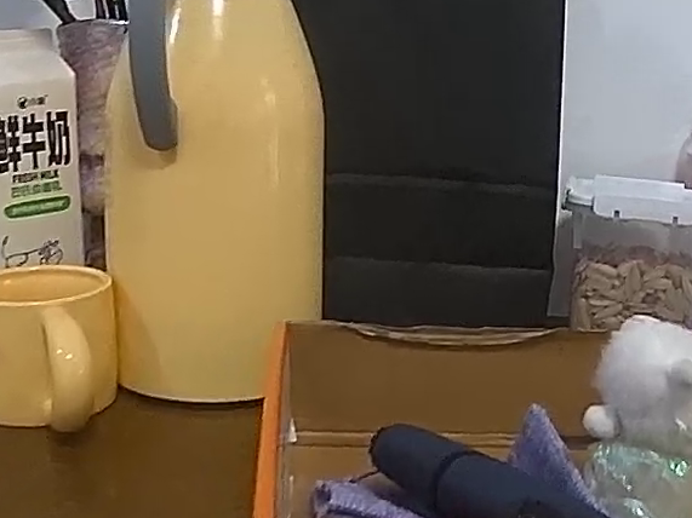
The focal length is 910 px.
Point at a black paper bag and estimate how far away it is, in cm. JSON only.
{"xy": [436, 17], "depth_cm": 61.5}
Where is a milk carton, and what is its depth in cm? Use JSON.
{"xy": [18, 132], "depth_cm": 59.2}
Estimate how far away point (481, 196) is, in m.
0.65
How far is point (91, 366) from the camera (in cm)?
47.9
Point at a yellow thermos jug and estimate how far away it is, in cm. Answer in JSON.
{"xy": [213, 219], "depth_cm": 52.5}
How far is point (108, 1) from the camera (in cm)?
62.3
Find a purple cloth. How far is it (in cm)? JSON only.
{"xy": [362, 504], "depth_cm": 35.7}
